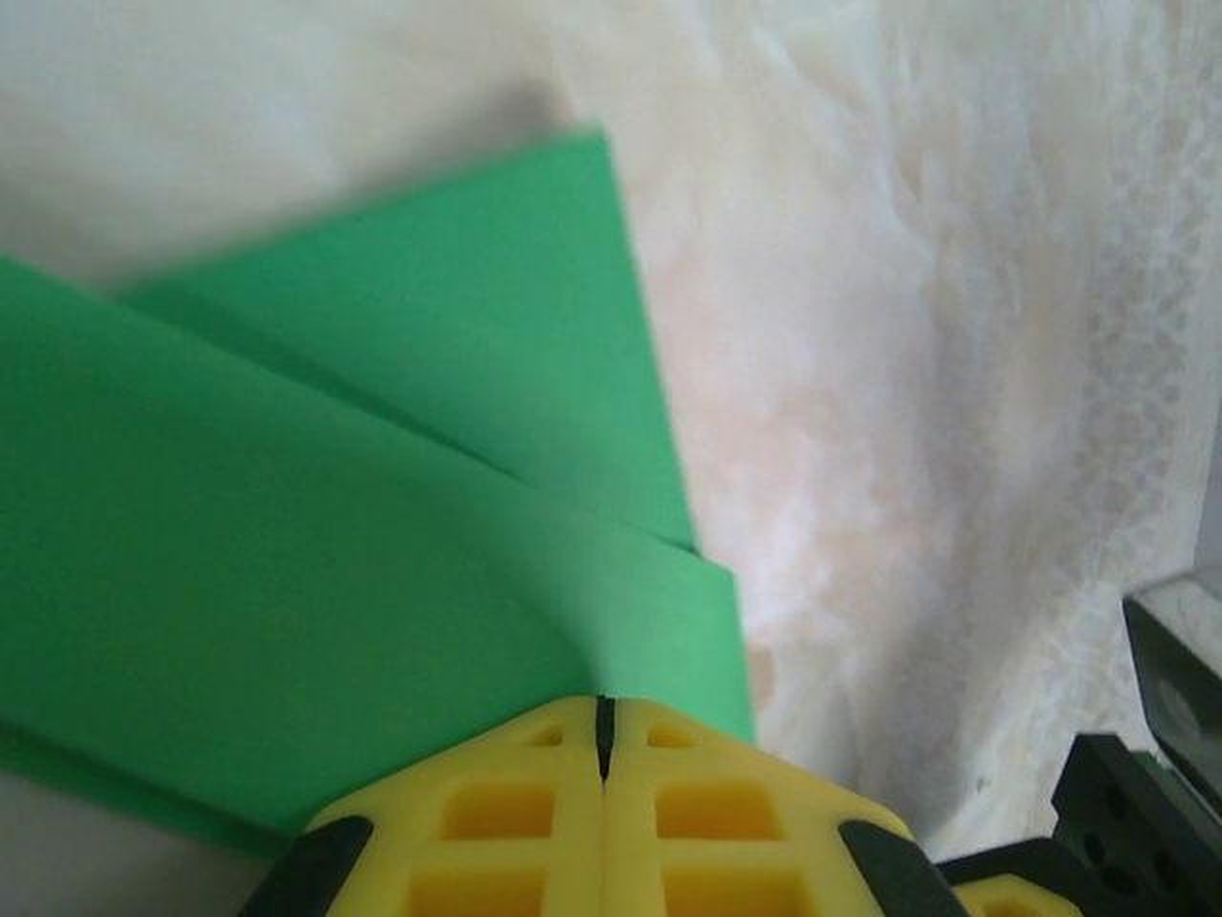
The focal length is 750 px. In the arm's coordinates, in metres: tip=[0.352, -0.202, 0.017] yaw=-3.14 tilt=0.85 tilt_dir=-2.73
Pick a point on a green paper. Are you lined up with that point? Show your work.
Green paper: pixel (464, 306)
Going straight down, the gripper lands at: (583, 728)
Error right in the picture ≈ -0.019 m
Error up in the picture ≈ 0.053 m
Picture right, in the arm's axes = (cos(yaw), sin(yaw)) = (cos(-3.14), sin(-3.14)) = (-1.000, -0.002)
Picture up, in the arm's axes = (-sin(yaw), cos(yaw)) = (0.002, -1.000)
Move = error right × picture right + error up × picture up = -0.019 × (-1.000, -0.002) + 0.053 × (0.002, -1.000) = (0.019, -0.053) m
Target = tip + move = (0.352, -0.202) + (0.019, -0.053) = (0.371, -0.255) m
Distance to move = √(0.019² + (-0.053)²) = 0.056 m
Lined up (within 0.02 m)? 0.056 ≥ 0.02, so no
